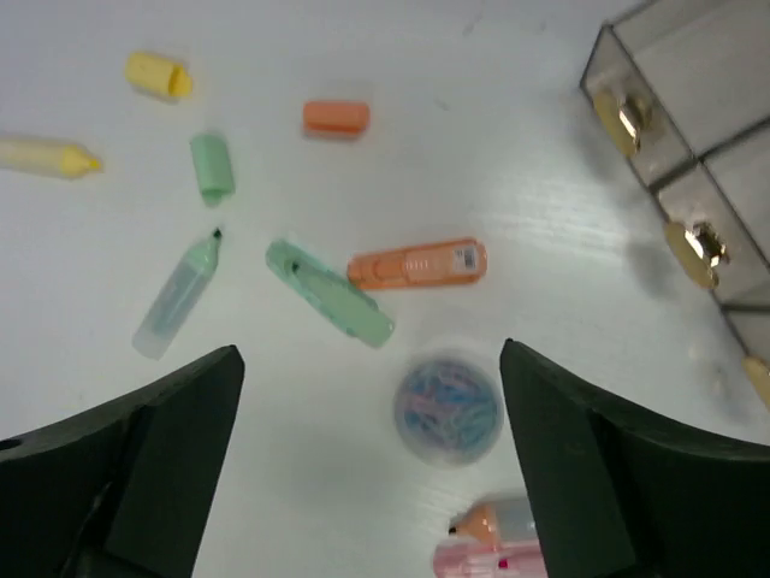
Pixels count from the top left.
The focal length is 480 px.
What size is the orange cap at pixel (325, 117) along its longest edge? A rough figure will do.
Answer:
4 cm
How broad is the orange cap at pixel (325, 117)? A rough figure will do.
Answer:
2 cm
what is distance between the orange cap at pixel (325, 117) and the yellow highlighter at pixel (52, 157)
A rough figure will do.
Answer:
21 cm
